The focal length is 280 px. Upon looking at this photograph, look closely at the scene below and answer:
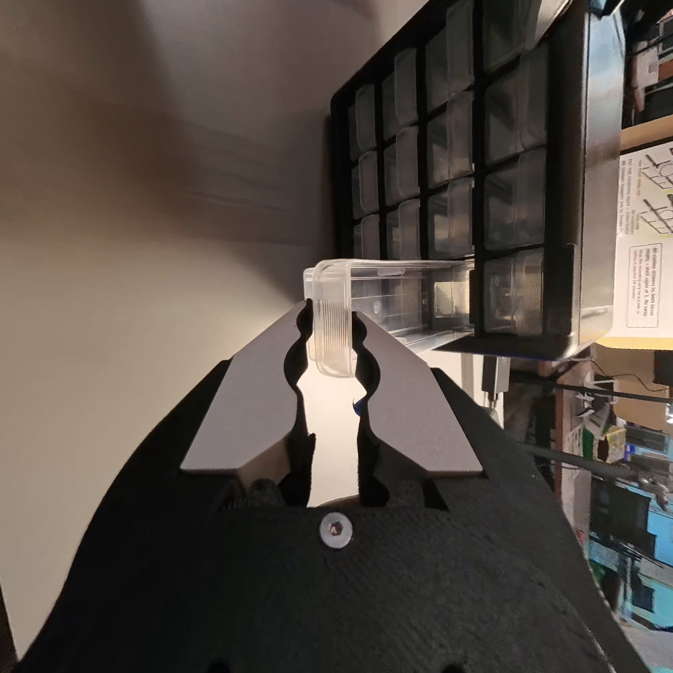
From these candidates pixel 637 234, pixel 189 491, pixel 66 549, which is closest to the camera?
pixel 189 491

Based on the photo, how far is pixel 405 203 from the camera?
9.91 inches

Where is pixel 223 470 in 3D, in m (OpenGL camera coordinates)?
(-0.025, -0.030, -0.063)

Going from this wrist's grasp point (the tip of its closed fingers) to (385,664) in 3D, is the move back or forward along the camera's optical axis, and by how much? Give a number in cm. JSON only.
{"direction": "back", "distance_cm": 11.5}

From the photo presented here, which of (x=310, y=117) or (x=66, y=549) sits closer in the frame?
(x=66, y=549)

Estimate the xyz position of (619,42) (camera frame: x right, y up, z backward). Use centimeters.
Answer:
(21.6, 22.4, -21.6)

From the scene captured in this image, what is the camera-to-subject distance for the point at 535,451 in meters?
0.62

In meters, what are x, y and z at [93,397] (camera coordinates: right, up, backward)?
(-0.168, -0.042, -0.195)

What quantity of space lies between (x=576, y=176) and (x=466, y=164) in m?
0.07

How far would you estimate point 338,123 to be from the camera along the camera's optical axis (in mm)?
297

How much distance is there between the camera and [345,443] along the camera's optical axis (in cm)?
34.6

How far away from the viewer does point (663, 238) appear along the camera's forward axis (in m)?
0.42

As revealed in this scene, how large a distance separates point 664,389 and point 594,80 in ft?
5.90

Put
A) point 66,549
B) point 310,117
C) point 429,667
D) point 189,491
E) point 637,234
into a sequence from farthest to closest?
point 637,234 > point 310,117 > point 66,549 > point 189,491 > point 429,667

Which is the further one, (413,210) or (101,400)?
(413,210)

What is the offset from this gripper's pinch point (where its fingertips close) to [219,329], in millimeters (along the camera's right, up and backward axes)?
(-101, -8, -94)

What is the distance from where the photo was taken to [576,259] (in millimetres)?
162

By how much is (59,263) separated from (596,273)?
1.188ft

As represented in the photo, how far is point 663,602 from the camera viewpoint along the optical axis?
12.810 ft

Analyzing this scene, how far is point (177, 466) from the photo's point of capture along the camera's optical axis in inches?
2.52

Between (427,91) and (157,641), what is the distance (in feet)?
1.07

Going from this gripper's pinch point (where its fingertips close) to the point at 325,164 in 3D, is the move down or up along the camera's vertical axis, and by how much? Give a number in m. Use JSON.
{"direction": "up", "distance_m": 0.175}

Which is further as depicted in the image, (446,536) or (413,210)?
(413,210)

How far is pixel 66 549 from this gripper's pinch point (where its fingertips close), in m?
0.24

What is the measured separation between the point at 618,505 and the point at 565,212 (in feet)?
12.86

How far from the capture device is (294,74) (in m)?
0.28

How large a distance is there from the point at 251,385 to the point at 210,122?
257 millimetres
